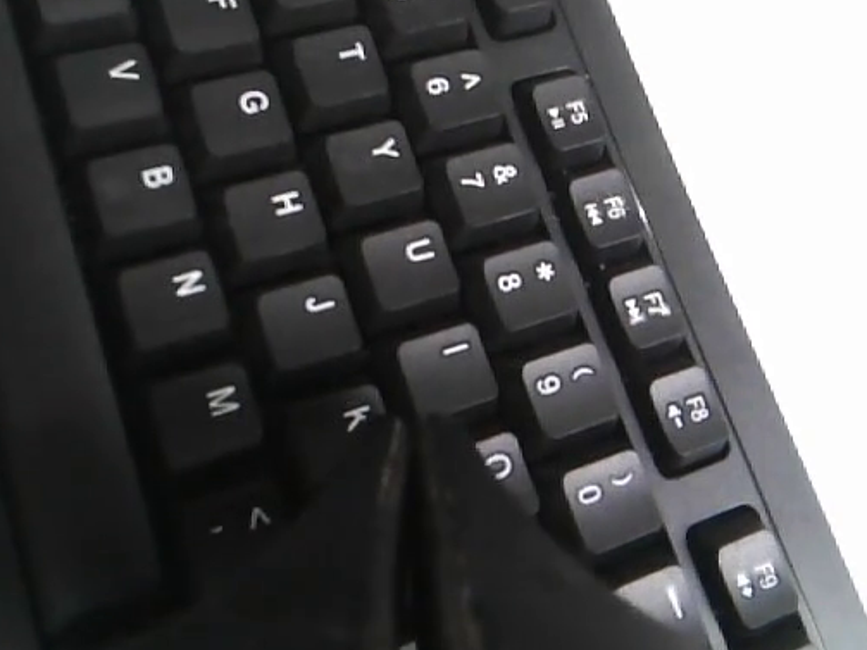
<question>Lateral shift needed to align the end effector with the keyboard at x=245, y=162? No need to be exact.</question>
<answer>Approximately 1 inch to the left.</answer>
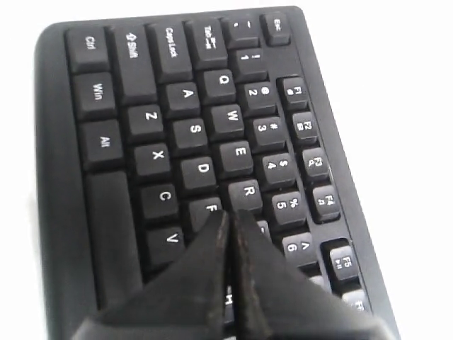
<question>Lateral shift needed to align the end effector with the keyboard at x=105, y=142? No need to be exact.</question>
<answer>Approximately 2 inches to the left.</answer>
